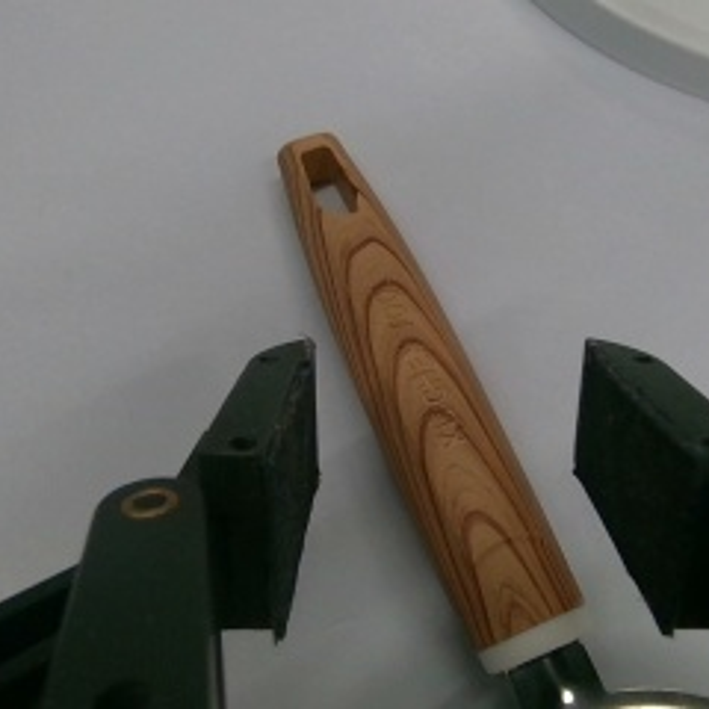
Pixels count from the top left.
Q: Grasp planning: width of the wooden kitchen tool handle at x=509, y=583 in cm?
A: 2.0 cm or so.
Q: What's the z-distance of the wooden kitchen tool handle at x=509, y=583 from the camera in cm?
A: I'd say 10.1 cm.
